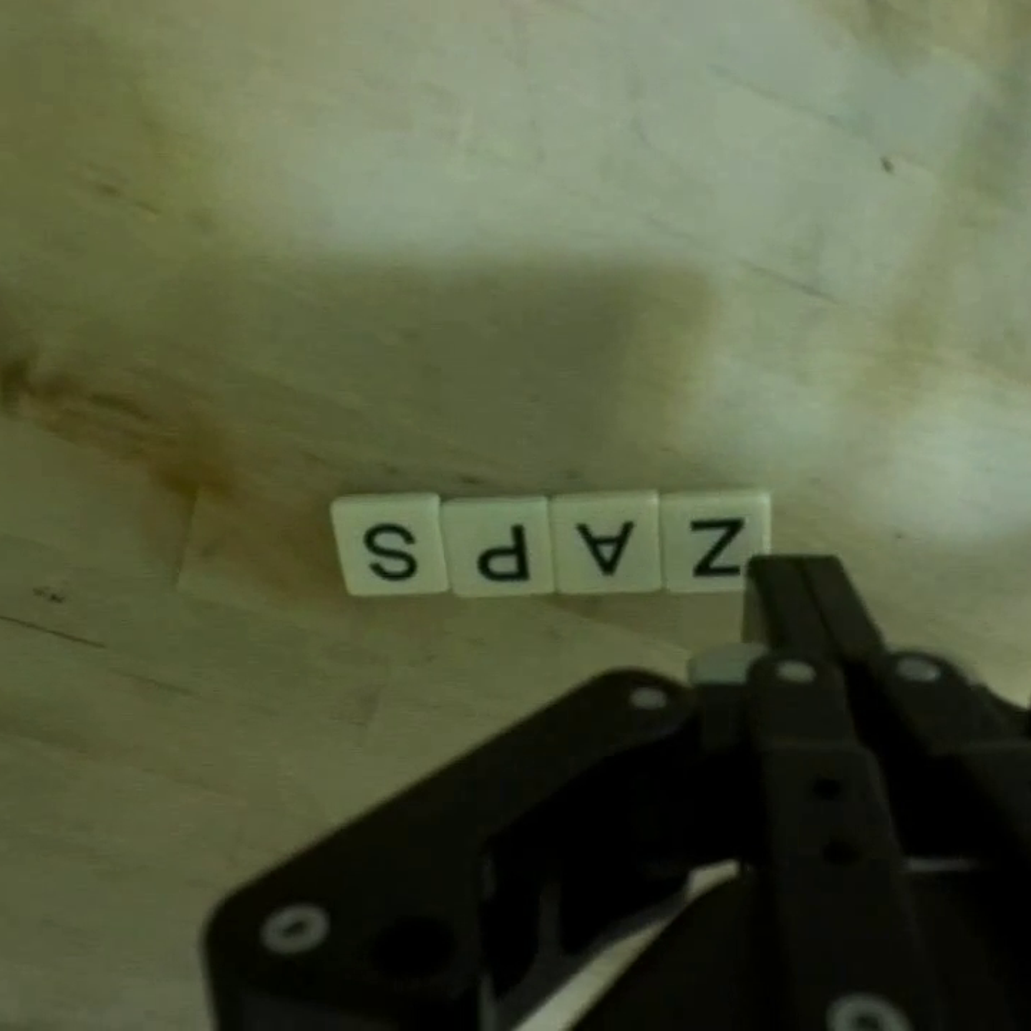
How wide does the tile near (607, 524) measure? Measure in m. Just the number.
0.019
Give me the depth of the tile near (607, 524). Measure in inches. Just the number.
7.2
